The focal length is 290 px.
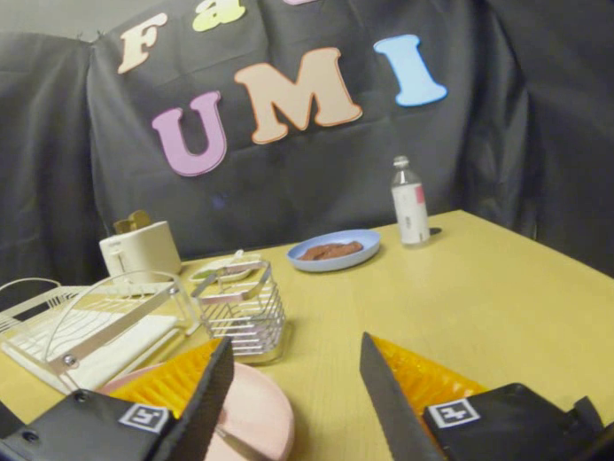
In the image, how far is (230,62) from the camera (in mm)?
840

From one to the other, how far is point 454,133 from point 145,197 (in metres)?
1.11

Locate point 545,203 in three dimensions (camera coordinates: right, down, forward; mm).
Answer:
(741, -95, 671)

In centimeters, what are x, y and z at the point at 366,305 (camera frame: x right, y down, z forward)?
(7.7, 11.1, 35.9)

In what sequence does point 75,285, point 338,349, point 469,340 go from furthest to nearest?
point 75,285
point 338,349
point 469,340

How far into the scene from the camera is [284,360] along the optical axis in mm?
276

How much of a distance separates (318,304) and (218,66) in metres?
0.97

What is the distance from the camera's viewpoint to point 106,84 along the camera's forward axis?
920 millimetres

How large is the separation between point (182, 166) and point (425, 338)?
0.99m

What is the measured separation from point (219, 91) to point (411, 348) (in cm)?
101.5

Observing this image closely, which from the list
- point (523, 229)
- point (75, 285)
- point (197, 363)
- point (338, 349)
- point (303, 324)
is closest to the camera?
point (197, 363)

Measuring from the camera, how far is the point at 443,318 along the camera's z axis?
282mm

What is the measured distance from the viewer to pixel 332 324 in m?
0.33

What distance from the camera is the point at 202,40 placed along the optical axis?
83.9 cm

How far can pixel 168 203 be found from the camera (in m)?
1.00

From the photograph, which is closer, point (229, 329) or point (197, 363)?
point (197, 363)

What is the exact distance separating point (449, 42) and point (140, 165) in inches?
48.35

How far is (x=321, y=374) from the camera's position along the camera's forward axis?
0.794ft

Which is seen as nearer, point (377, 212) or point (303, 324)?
point (303, 324)

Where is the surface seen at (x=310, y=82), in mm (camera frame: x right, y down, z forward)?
(13, -540, 809)

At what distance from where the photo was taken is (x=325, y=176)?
2.899 ft

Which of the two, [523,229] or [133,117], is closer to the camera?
[523,229]

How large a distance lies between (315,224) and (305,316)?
580 millimetres
